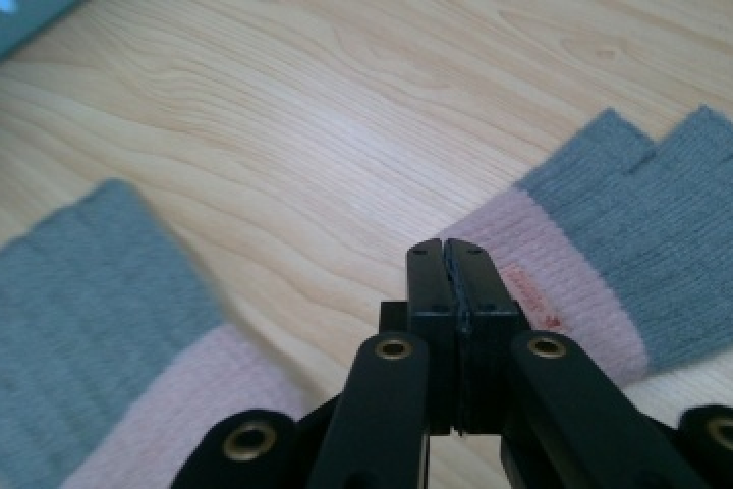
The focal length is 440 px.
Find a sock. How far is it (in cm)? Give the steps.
Pixel: (660, 243)
Endpoints: (571, 142), (722, 346)
Apparent span = √((722 - 571)² + (346 - 142)²) = 254 px
Physical span ≈ 10.0 cm
Depth = focal length · physical span / apparent span = 440 · 10.0 / 254 = 17.3 cm
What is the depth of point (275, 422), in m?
0.060
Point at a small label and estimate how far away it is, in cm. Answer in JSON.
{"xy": [540, 312], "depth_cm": 16.0}
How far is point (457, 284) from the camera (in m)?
0.090
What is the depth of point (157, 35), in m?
0.253
